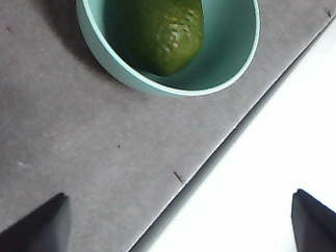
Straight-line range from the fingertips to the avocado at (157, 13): 7 inches.
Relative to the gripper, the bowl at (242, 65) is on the right.
